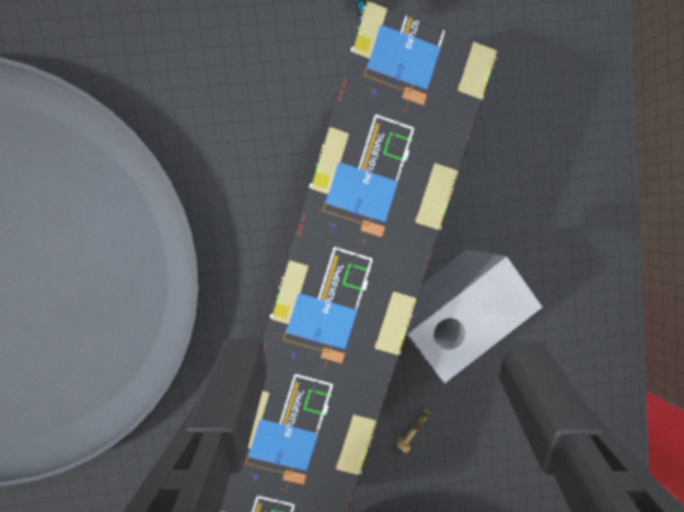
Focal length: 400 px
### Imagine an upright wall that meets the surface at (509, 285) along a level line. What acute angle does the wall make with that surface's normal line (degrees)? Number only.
0

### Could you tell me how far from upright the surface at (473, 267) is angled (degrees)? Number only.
0

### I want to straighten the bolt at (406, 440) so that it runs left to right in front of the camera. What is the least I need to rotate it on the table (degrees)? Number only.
55

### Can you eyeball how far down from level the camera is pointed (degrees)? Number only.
84

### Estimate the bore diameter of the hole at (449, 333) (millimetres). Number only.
16

